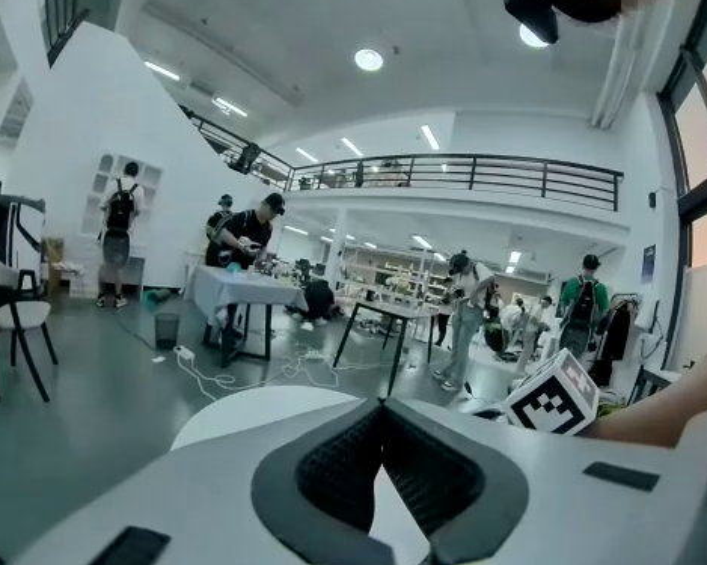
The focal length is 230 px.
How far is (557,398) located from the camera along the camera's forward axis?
14.8 cm

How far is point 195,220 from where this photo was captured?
399.7 cm

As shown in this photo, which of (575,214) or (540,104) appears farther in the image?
(540,104)

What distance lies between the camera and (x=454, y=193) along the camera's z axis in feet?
14.44

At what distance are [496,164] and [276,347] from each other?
5788mm

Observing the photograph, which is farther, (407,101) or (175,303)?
(407,101)

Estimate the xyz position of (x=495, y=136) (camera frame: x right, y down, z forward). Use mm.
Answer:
(3460, -3769, 4574)

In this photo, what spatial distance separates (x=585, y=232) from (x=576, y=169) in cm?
169.7

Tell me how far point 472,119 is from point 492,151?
124.8 cm

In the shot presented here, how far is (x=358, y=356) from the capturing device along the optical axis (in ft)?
10.30

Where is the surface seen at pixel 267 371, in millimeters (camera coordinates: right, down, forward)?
(-867, 874, 2147)

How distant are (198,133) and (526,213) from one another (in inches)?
256.35

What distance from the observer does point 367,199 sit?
223.27 inches

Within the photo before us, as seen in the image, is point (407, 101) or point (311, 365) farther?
point (407, 101)

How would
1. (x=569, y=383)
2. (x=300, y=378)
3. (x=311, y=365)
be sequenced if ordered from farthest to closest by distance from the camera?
(x=311, y=365), (x=300, y=378), (x=569, y=383)

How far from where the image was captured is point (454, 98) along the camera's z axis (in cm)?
479.6

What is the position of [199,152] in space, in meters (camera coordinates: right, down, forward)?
(-2.982, -2.468, 3.724)

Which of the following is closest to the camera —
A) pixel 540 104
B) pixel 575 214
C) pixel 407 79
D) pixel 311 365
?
pixel 311 365

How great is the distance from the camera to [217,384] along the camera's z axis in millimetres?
1686

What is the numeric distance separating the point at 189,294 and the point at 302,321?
2.39 m

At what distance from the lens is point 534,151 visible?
4.01 meters

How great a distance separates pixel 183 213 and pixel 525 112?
26.558 feet

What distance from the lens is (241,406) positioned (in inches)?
20.72
